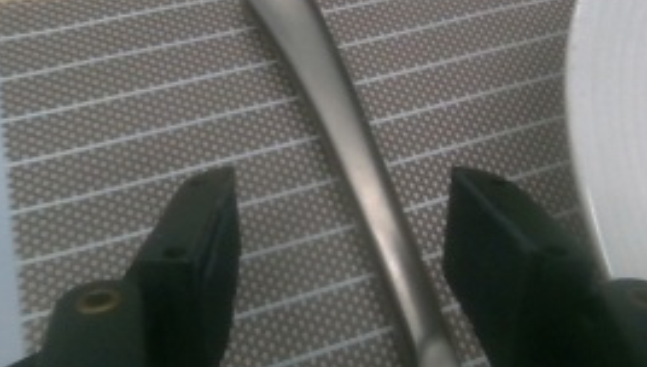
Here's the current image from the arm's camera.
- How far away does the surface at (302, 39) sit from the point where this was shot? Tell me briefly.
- Estimated at 14.0 cm.
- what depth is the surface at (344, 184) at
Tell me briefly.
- Roughly 13.0 cm from the viewpoint.
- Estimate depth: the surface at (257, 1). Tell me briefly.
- 14.3 cm, roughly.
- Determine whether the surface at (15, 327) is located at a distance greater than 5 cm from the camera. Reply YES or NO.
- YES
